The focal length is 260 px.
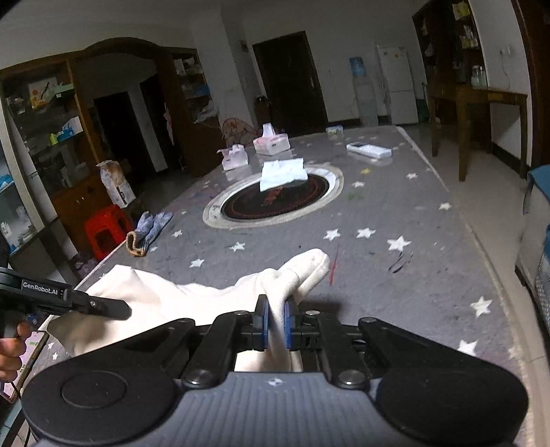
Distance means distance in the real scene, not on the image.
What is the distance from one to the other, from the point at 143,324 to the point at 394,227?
1.086ft

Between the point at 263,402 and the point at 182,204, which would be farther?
the point at 182,204

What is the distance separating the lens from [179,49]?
3.245m

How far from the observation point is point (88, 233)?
172.2 cm

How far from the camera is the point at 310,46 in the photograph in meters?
3.964

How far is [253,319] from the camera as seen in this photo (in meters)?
0.100

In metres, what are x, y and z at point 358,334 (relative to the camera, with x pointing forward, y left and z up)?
(0.082, -0.030, -0.038)

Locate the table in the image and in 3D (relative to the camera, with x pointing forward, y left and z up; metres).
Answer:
[380, 275], at (0.264, -0.116, -0.056)

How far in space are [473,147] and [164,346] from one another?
3.457m

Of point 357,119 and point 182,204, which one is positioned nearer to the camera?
point 182,204

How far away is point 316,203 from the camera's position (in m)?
0.472

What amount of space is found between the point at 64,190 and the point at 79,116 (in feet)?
2.595

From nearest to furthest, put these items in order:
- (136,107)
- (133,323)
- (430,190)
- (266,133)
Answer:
(133,323)
(430,190)
(266,133)
(136,107)

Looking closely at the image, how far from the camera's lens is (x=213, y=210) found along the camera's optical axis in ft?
1.862

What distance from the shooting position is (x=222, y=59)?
3673 millimetres

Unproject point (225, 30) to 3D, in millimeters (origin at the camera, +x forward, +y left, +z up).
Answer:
(3424, 818, 3259)

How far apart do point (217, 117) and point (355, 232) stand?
4345 mm

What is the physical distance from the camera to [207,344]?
70 millimetres
